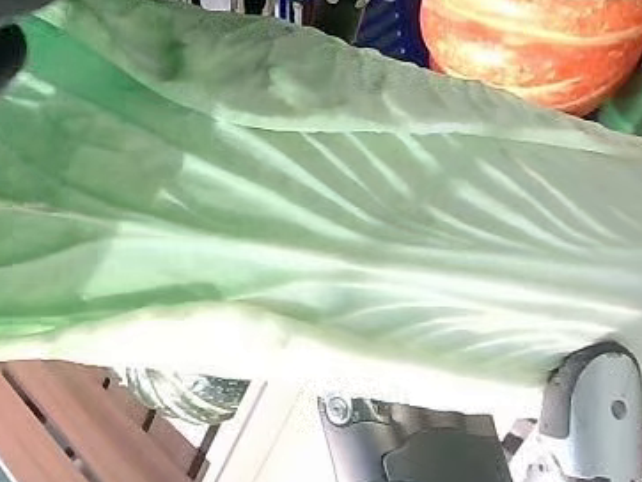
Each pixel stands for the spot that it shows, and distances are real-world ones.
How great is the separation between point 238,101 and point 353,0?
52 millimetres

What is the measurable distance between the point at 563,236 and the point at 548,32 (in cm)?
27.2

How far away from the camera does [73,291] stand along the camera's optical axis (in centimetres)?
9.5

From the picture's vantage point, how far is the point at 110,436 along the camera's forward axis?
0.628 metres

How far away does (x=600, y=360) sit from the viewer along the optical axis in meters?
0.134

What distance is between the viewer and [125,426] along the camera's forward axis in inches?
25.37

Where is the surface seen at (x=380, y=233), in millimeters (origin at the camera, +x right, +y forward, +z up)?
(11, 108, 2)

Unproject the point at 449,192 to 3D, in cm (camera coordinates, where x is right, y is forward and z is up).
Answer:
(2.5, 11.7, 1.0)

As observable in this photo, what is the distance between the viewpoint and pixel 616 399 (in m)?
0.135

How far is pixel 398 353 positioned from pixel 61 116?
80 millimetres

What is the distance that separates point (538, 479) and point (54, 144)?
0.129 m

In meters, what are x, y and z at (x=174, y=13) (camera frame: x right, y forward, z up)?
(-0.028, 0.104, 0.044)

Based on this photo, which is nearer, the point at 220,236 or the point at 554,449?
the point at 220,236

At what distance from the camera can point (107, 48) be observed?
95 millimetres

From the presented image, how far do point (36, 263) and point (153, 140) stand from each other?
1.17 inches

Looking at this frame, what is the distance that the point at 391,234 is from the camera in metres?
0.109

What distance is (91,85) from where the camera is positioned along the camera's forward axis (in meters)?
0.093

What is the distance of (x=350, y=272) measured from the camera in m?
0.107

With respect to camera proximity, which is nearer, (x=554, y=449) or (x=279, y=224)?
(x=279, y=224)

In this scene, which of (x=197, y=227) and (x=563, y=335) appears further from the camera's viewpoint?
(x=563, y=335)

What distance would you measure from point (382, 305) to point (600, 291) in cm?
4.9
